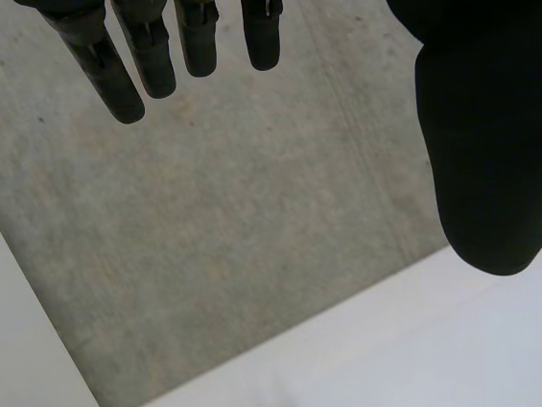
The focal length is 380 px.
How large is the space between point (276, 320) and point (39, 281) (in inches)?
14.78

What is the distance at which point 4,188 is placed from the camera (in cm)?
55.3

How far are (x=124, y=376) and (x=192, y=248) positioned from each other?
234 millimetres

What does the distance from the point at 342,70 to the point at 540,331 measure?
456mm

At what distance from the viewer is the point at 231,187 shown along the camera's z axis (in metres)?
0.607

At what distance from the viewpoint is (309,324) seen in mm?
621

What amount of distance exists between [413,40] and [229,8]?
0.316 metres

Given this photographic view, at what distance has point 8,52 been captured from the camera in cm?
54.2

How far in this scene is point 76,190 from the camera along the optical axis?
56.9 cm

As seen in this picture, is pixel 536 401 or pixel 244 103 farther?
pixel 244 103

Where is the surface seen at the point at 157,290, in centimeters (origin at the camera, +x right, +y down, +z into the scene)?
(-18.0, 13.9, 59.9)

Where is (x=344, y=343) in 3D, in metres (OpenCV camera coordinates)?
(0.104, 0.196, 0.525)

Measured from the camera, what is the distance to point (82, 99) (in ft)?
1.843

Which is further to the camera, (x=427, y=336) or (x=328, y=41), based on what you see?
(x=328, y=41)

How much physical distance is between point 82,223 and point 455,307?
1.790ft

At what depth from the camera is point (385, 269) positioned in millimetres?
660

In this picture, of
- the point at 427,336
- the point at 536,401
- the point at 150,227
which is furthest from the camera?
the point at 150,227

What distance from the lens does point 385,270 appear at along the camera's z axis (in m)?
0.660

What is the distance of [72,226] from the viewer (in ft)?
1.874

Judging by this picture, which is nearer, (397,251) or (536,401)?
(536,401)

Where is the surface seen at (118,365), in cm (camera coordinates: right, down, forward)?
(-24.3, 25.9, 59.7)

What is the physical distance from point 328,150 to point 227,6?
27.7 centimetres

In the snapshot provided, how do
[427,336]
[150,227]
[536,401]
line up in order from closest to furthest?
1. [536,401]
2. [427,336]
3. [150,227]
